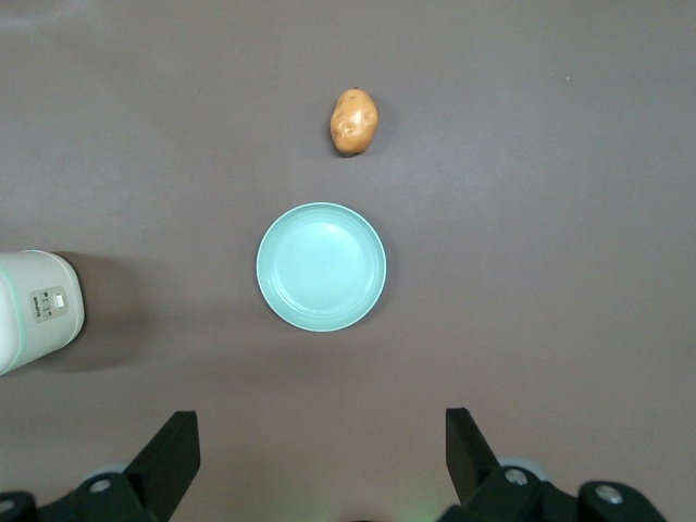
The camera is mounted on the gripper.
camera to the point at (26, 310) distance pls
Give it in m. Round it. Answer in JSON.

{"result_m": 0.54}

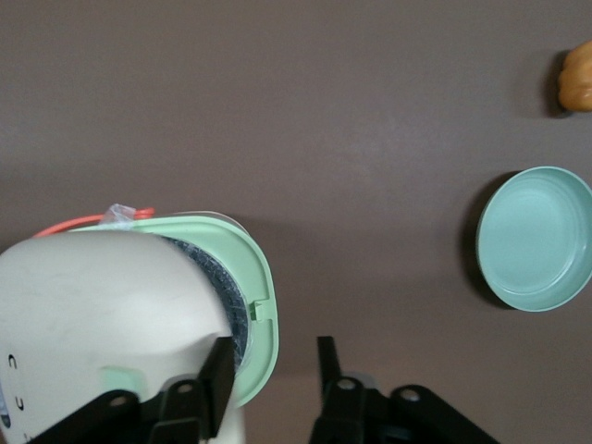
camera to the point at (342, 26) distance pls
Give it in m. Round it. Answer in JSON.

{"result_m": 0.43}

